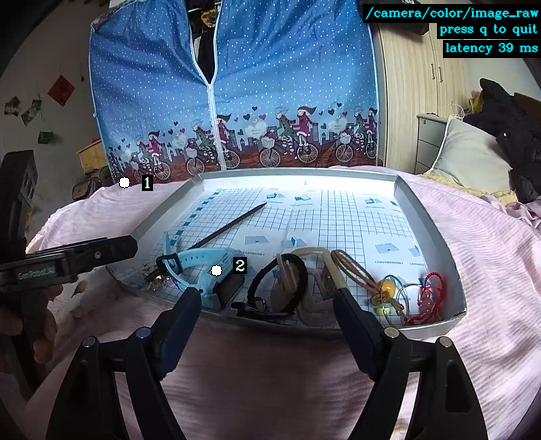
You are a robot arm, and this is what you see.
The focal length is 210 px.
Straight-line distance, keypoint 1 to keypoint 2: 1.247 m.
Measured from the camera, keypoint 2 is 0.149 m away.
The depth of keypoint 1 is 1.013 m.
